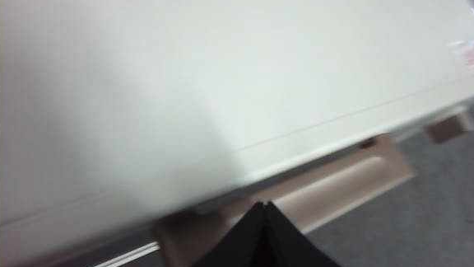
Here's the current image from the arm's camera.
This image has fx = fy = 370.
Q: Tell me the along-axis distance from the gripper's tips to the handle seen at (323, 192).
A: Looks like 4.6 cm.
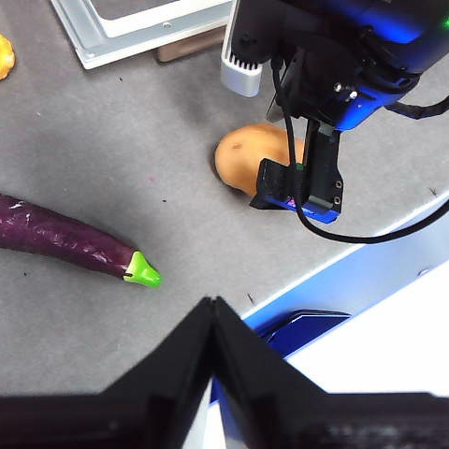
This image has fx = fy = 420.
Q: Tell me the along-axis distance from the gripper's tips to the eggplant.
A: Looks like 19.1 cm.
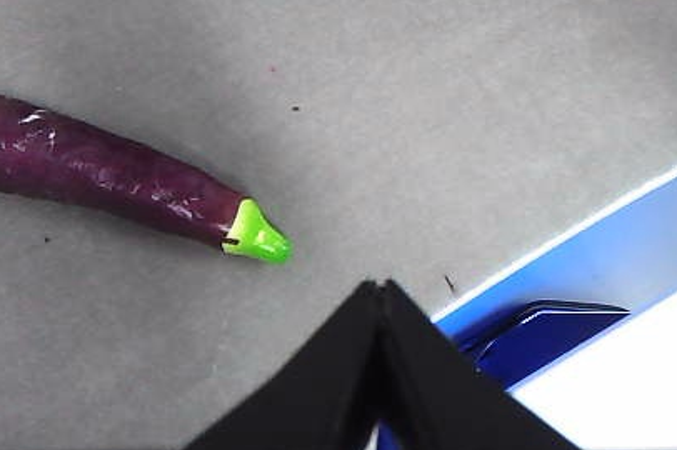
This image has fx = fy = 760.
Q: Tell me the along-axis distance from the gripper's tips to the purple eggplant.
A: Looks like 19.0 cm.
